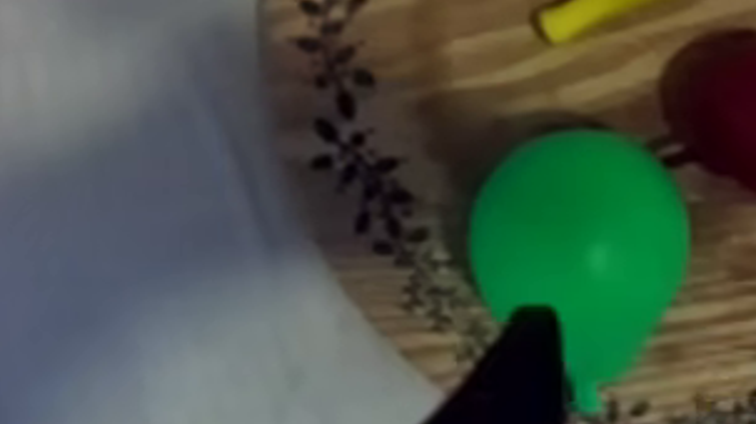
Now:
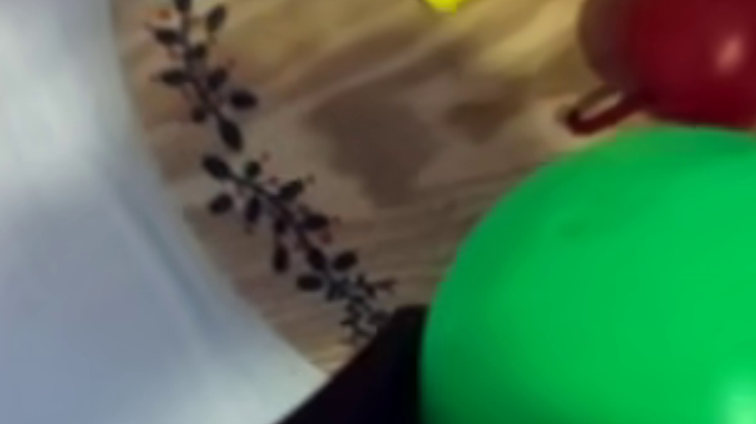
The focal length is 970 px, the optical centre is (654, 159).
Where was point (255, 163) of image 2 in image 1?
[361, 134]
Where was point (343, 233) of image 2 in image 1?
[422, 211]
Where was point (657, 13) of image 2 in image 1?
[736, 81]
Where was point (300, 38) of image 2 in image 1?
[425, 36]
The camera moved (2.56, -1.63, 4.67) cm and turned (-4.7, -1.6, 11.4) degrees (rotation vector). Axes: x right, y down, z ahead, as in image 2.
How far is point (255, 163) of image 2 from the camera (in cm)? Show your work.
Same point in image 1: (361, 134)
Lens distortion: too large to triangulate
Depth by eye ≈ 26.5 cm
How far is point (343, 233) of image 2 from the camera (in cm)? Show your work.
Same point in image 1: (422, 211)
Lens distortion: too large to triangulate
Depth by eye ≈ 27.7 cm
